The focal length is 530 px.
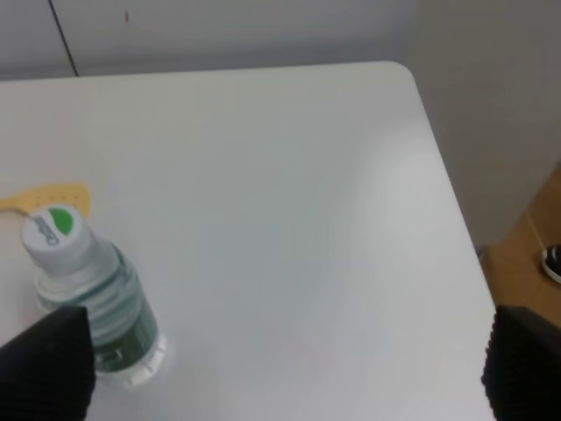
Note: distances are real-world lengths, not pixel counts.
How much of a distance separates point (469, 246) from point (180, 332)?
0.270 metres

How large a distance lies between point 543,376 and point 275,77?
0.554m

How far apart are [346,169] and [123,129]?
0.237 m

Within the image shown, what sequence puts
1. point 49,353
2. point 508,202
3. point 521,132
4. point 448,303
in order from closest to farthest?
point 49,353 < point 448,303 < point 521,132 < point 508,202

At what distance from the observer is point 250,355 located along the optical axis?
425 millimetres

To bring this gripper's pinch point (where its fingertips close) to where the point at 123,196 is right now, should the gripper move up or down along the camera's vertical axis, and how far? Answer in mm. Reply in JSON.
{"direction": "up", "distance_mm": 44}

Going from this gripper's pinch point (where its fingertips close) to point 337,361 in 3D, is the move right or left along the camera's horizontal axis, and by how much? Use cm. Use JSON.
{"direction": "right", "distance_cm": 4.1}

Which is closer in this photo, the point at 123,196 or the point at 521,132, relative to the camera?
the point at 123,196

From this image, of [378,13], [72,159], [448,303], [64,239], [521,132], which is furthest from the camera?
[521,132]

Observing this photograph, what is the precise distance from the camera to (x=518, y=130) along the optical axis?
92.0 cm

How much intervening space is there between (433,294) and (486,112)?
20.03 inches

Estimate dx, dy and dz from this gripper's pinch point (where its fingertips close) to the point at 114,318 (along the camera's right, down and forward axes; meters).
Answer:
(-0.106, 0.036, 0.210)

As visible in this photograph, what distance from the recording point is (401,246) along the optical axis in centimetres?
49.1

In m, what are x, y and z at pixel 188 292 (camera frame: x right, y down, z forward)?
(-0.080, 0.069, 0.455)

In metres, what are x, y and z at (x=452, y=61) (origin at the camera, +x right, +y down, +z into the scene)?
(0.239, -0.210, 0.757)

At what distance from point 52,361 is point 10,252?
41.9cm

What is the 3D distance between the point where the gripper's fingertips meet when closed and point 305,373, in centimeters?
31.4

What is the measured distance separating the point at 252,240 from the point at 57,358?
1.271 ft

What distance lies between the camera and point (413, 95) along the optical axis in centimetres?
61.1

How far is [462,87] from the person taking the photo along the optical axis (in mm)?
808

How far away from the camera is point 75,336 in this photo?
10.9cm

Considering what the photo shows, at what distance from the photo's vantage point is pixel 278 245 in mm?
486

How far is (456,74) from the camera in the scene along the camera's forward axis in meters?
0.782

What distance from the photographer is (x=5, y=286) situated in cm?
45.0

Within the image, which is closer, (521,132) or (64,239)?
(64,239)

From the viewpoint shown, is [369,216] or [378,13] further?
[378,13]

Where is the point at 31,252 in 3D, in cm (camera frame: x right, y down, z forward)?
(-12.5, 2.1, 26.9)
